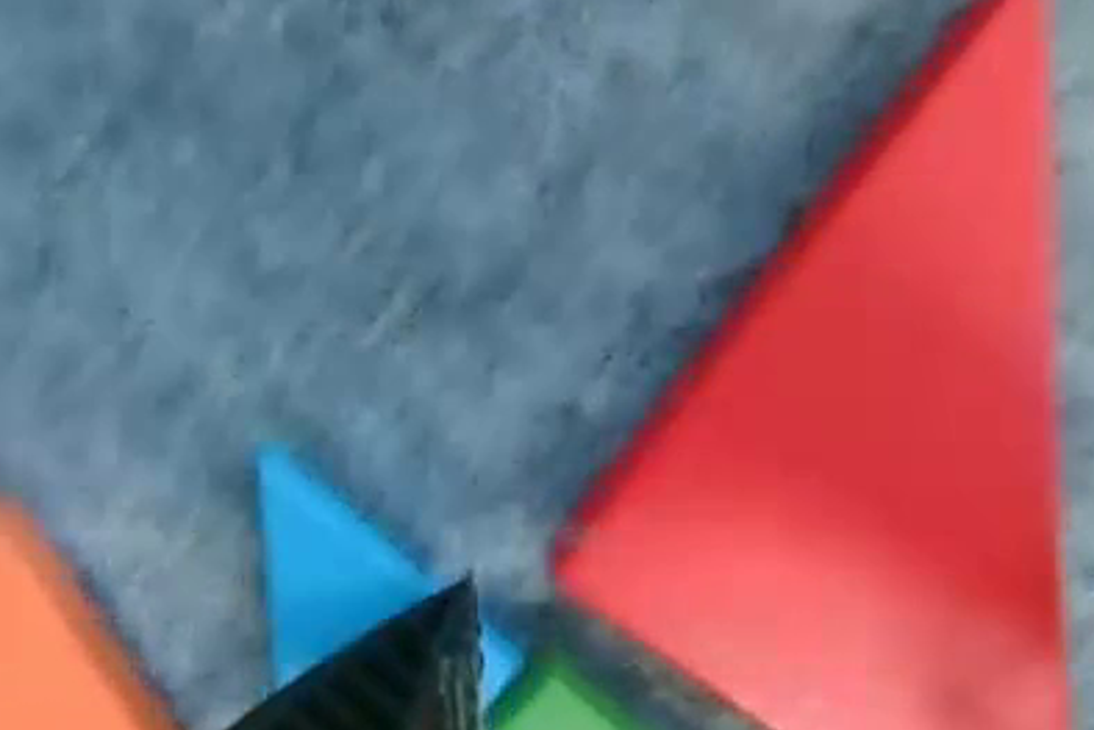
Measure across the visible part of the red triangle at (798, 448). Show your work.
Real span ≈ 3.8 cm
Edge pixels: (625, 453), (1052, 441)
Apparent span = √((1052 − 625)² + (453 − 441)²) = 427 px
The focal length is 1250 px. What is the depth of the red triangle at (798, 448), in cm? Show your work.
Distance from the camera = focal length × real span / apparent span = 1250 × 3.8 / 427 = 11.1 cm
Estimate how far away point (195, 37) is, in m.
0.111
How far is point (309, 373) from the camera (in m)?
0.119
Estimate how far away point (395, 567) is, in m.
0.116
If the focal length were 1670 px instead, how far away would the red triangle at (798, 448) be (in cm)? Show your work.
Distance from the camera = focal length × real span / apparent span = 1670 × 3.8 / 427 = 14.9 cm
